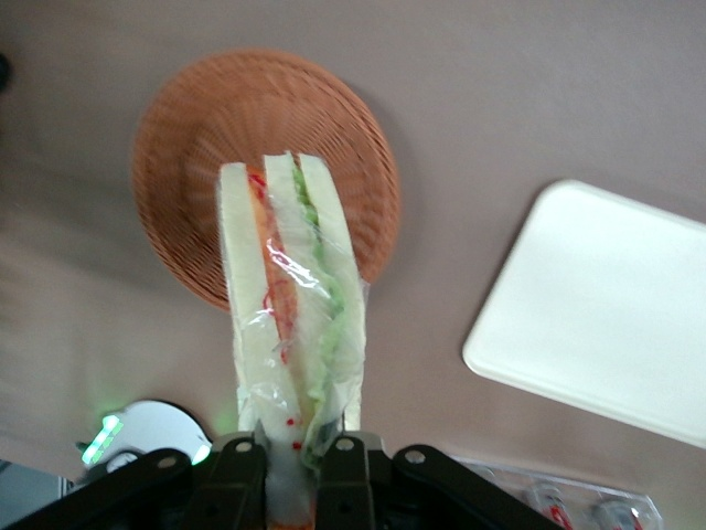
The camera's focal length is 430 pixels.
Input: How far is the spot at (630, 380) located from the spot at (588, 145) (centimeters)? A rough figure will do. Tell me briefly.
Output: The straight-line distance between the spot at (630, 380) and the spot at (588, 145) is 31 cm.
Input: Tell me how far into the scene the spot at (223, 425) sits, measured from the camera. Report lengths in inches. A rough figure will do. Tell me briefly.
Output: The distance between the lens and the spot at (223, 425) is 26 in.
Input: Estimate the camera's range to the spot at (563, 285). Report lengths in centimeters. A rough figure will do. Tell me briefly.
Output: From the viewpoint of this photo, the spot at (563, 285) is 51 cm away.
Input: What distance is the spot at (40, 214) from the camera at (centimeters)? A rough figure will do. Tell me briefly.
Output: In this image, the depth of the spot at (40, 214) is roughly 56 cm.
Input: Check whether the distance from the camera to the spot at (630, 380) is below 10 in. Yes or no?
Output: no
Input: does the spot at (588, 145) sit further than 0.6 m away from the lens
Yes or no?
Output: no
